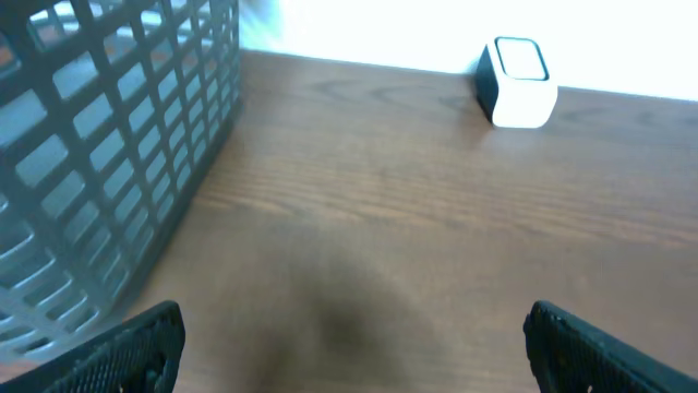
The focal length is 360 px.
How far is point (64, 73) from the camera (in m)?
0.168
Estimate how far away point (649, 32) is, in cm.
56.5
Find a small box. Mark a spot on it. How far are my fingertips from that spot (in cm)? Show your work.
Where the fingertips would meet: at (348, 322), depth ≈ 9.5 cm
Small box: at (515, 85), depth ≈ 47.9 cm
Ahead = object depth - fingertip depth = 47.9 - 9.5 = 38.4 cm
Right of the fingertips ≈ 22.3 cm
Down from the fingertips ≈ -18.5 cm
Total distance = √(ahead² + right² + down²) = √(38.4² + 22.3² + (-18.5)²) = 48.1 cm
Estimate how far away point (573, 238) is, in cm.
38.1
